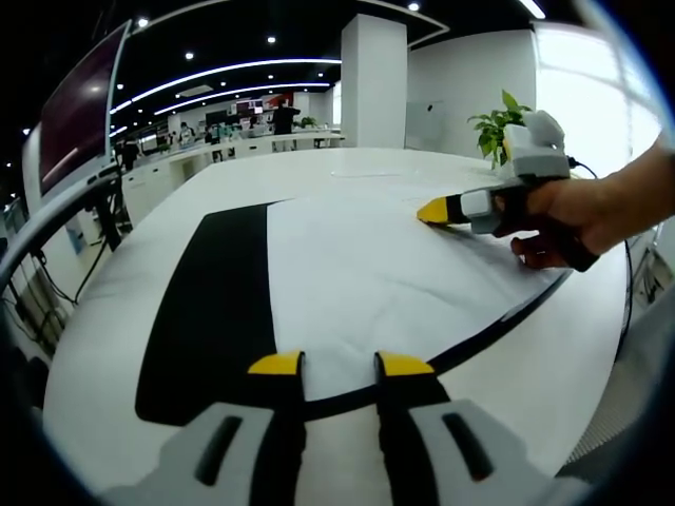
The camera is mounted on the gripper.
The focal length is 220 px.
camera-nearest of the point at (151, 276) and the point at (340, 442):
the point at (340, 442)
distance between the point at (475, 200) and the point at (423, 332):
5.2 inches
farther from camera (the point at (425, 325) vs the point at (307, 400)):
the point at (425, 325)
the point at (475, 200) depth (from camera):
6.9 inches
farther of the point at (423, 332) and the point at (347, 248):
the point at (347, 248)
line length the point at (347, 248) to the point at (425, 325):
4.3 inches
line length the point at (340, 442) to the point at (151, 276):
9.6 inches
